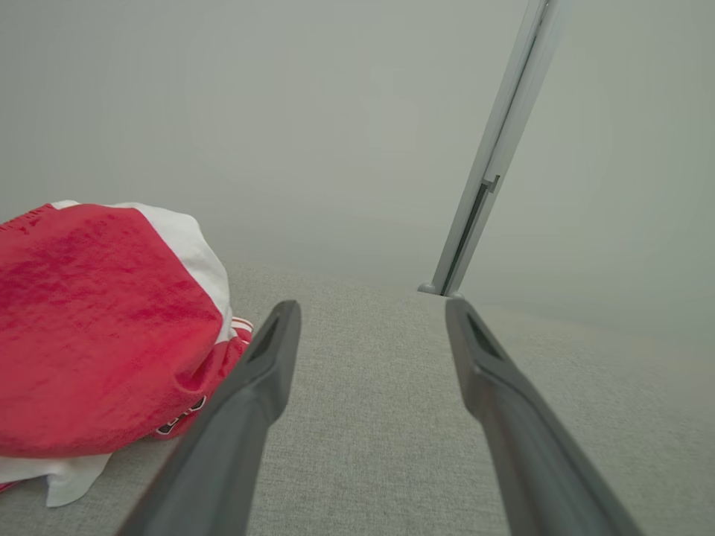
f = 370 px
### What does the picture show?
Two grey gripper fingers reach over a grey fabric-like surface with a crumpled red and white cloth item on the left and a pale wall or panel with a metal strip behind.

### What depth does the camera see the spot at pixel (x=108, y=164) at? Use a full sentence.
The estimated depth of the spot at pixel (x=108, y=164) from the camera is 72.3 cm.

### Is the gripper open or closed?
It is open.

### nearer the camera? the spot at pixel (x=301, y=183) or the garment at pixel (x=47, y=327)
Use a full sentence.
Checking the spot at pixel (x=301, y=183) against the garment at pixel (x=47, y=327), the one with less depth is the garment at pixel (x=47, y=327).

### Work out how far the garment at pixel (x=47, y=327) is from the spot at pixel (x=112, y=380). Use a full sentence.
The real-world distance between the garment at pixel (x=47, y=327) and the spot at pixel (x=112, y=380) is approximately 4.2 cm.

